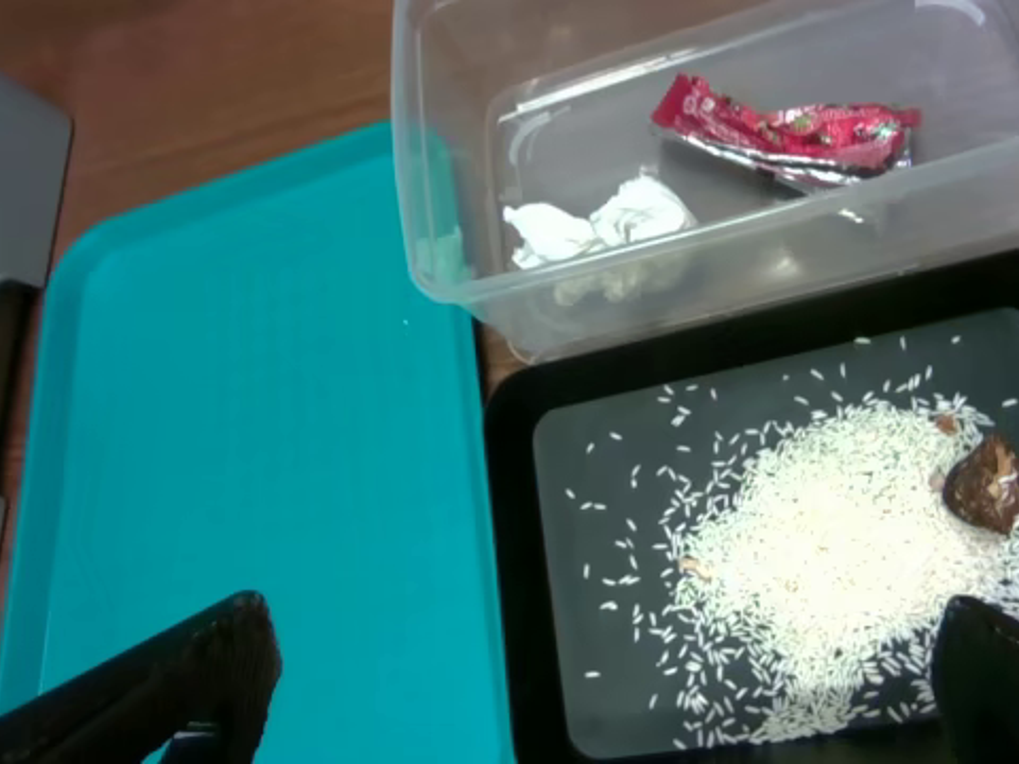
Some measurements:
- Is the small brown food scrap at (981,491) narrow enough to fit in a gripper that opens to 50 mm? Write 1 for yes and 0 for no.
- 1
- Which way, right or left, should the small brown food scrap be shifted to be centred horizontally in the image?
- Left.
